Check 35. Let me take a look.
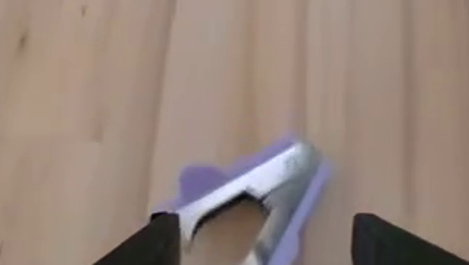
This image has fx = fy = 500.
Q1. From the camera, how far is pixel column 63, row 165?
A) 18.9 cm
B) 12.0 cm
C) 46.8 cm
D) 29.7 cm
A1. A

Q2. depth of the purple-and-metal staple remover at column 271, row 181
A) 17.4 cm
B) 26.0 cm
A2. A

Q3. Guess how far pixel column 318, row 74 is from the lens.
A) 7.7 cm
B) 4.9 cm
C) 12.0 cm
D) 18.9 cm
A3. D

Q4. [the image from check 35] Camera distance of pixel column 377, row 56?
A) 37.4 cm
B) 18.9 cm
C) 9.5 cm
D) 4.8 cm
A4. B

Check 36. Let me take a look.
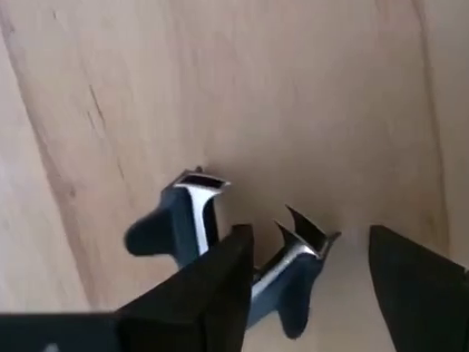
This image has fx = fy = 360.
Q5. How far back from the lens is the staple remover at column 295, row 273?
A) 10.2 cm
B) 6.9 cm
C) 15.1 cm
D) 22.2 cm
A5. A

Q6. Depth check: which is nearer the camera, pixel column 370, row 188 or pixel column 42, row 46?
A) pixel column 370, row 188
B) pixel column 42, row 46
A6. A

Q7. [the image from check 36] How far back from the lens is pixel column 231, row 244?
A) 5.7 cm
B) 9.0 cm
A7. B

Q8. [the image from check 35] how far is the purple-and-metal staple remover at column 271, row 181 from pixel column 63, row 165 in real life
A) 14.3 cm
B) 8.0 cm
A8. B

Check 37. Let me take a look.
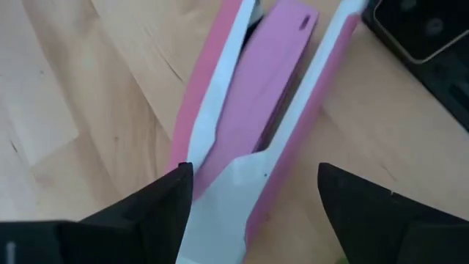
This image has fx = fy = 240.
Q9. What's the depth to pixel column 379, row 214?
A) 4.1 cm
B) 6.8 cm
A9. B

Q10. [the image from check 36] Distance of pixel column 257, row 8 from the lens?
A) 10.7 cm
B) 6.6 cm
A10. A

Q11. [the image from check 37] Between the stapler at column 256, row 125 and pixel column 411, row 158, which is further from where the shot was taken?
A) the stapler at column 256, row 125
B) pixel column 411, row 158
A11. B

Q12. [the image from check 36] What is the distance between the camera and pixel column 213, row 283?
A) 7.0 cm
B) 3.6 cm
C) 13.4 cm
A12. A

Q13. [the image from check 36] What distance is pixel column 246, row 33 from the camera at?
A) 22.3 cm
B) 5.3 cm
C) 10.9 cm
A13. C

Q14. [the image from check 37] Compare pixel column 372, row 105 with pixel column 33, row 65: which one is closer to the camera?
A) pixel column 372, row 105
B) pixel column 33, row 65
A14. A

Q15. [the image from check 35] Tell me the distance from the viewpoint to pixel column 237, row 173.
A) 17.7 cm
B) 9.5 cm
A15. A

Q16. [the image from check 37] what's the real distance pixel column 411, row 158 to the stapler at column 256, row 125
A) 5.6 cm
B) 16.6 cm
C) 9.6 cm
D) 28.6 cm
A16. C

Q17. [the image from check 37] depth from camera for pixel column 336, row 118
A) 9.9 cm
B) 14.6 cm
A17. B

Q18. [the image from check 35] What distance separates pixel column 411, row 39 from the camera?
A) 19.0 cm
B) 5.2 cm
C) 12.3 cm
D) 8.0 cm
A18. A

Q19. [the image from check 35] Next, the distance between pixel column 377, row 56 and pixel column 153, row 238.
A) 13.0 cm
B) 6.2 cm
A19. A

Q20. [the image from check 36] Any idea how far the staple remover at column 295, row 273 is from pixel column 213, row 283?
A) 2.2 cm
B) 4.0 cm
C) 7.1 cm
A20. B

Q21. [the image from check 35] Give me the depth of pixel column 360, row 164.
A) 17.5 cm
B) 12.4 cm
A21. A

